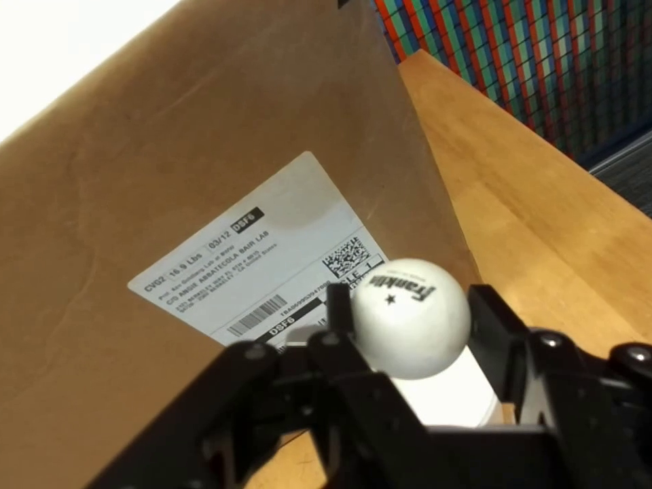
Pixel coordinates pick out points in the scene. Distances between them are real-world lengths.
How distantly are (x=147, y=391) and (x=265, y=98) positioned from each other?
0.593 ft

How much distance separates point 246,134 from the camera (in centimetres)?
19.2

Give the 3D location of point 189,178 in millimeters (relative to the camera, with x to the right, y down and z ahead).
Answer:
(-54, -26, 194)

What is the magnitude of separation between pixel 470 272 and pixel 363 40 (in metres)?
0.19

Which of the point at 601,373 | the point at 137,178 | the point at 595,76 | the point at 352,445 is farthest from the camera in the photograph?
the point at 595,76

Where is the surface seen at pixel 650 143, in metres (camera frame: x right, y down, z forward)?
(0.818, -0.254, 1.268)

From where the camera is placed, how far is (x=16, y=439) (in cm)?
26.1

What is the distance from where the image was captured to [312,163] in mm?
213

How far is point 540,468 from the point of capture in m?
0.09

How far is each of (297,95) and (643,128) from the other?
1333 millimetres

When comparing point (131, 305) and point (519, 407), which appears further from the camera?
point (131, 305)

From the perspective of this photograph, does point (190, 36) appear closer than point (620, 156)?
Yes

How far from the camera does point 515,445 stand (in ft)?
0.30

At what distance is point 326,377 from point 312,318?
0.601 ft

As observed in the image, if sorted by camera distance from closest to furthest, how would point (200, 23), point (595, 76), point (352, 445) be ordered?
point (352, 445), point (200, 23), point (595, 76)

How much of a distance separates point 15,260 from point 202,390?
0.13 meters

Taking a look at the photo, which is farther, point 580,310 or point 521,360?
point 580,310

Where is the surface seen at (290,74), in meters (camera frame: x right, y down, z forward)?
(-0.013, -0.062, 0.183)

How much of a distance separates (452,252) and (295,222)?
119 mm

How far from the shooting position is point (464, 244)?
12.12 inches

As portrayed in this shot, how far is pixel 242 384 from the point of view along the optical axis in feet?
0.35

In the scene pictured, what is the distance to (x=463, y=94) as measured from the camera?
51.6cm

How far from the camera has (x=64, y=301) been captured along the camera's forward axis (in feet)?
0.69
